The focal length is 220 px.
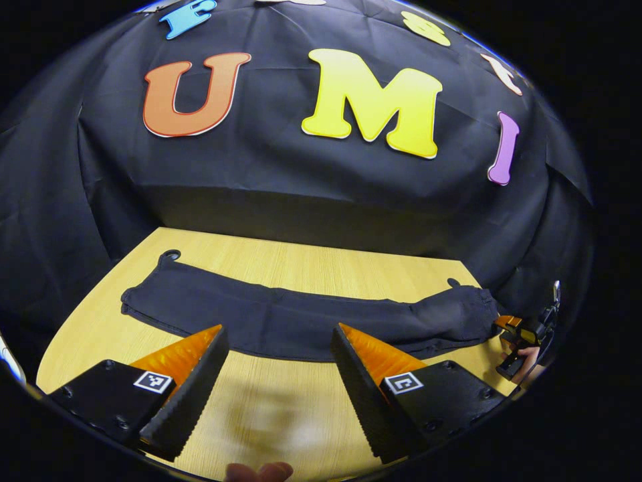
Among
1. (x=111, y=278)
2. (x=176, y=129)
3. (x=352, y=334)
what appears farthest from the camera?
(x=176, y=129)

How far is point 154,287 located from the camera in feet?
1.094

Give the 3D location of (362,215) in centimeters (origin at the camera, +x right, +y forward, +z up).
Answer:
(11.2, 56.7, 7.8)

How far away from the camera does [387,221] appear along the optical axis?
1.904 ft

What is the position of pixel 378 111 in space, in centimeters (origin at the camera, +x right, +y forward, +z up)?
(15.1, 41.1, 34.4)

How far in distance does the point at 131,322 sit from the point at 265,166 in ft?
1.615

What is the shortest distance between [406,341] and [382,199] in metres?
0.382

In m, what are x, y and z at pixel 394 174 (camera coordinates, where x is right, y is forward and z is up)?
(0.191, 0.496, 0.187)

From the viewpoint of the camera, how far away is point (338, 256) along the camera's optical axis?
620 mm

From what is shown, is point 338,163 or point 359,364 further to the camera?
point 338,163

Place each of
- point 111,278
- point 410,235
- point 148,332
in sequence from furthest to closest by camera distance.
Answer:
point 410,235 > point 111,278 > point 148,332

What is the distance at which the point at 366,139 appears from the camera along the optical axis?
1.479ft

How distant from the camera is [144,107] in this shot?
0.323 metres

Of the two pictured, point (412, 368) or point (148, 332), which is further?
point (148, 332)

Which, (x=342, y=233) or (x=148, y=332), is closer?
(x=148, y=332)

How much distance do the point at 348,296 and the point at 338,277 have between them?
0.073 metres

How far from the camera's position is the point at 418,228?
60.3 cm

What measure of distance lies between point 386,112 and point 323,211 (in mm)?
340

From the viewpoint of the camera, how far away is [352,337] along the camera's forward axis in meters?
0.128

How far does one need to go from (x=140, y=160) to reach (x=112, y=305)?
1.514 ft

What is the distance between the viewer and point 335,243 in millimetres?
638

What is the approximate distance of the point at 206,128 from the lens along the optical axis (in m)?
0.407

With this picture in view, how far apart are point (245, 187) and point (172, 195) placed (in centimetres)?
23.2
